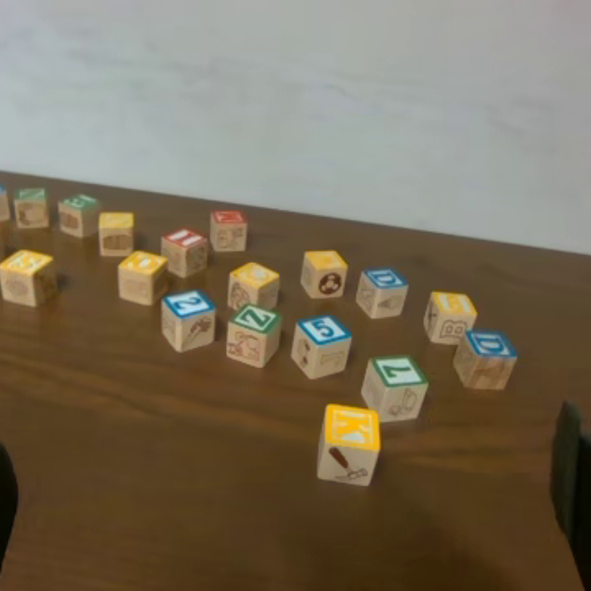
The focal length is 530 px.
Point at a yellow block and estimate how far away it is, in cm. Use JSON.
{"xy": [353, 432], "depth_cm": 28.9}
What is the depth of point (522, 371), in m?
0.40
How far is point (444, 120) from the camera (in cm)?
55.4
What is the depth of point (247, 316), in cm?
37.5
